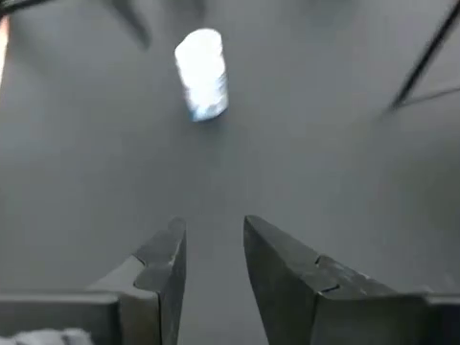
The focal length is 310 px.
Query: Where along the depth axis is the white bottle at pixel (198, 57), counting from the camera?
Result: It's 31.3 cm away.
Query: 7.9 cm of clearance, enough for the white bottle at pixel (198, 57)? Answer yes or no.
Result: yes
